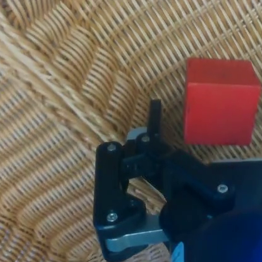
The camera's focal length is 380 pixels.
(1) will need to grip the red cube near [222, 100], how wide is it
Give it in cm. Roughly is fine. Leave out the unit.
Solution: 5
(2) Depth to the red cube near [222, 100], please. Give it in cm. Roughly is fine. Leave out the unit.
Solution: 27
